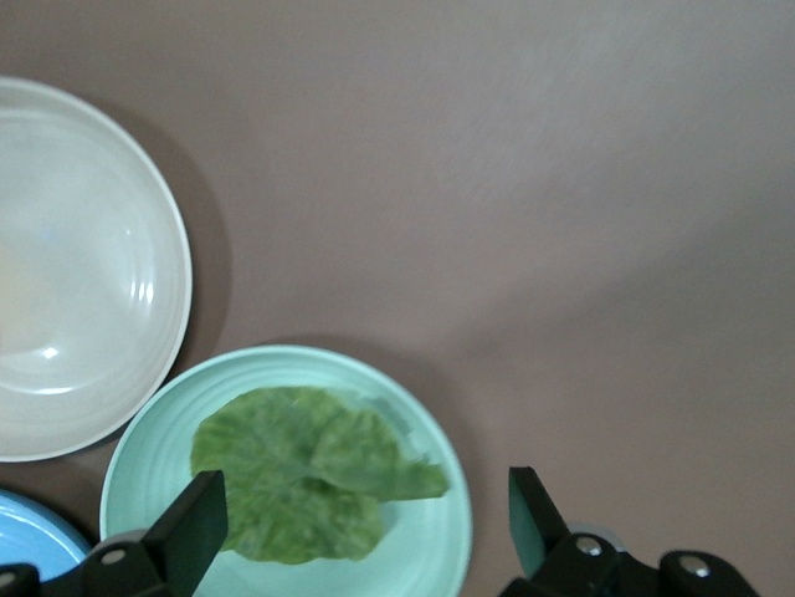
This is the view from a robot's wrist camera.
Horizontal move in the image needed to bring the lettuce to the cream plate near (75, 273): left.
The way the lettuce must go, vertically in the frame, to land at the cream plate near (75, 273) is up.
